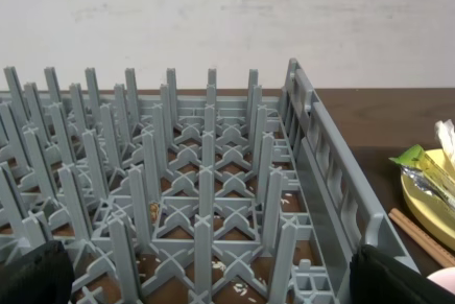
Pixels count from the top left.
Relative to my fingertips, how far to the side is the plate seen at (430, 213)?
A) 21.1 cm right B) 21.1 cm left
A) 21.1 cm right
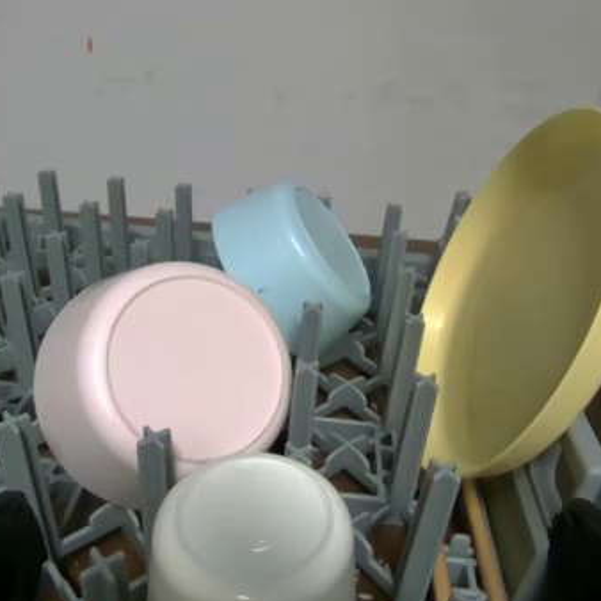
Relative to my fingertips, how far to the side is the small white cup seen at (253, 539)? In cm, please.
1.1 cm left
